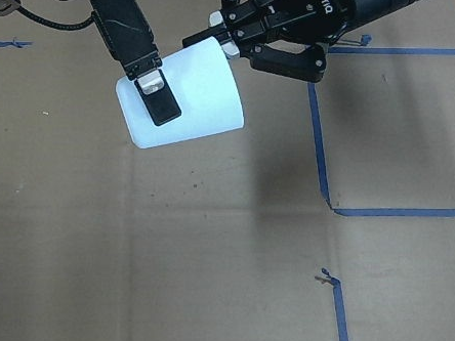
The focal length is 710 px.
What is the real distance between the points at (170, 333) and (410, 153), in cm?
37.9
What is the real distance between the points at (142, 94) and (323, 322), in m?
0.418
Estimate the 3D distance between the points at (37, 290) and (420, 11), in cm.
65.3
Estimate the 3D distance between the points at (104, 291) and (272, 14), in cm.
40.6
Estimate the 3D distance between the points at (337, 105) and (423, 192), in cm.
15.3
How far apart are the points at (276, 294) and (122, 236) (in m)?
0.189
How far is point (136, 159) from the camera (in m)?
0.889
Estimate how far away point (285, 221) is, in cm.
86.0
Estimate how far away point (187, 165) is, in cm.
89.0
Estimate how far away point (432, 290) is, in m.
0.825
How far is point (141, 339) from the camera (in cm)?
78.1
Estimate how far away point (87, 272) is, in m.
0.814
